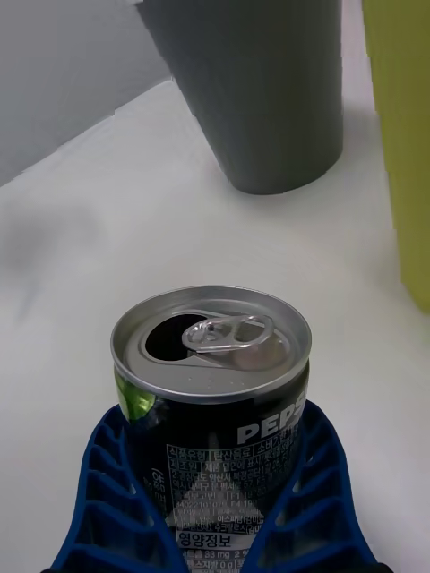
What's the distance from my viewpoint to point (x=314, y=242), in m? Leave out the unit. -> 0.357
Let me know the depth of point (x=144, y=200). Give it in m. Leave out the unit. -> 0.540
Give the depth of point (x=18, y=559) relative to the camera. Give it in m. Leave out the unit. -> 0.254
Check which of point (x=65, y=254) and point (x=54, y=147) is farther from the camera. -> point (x=54, y=147)
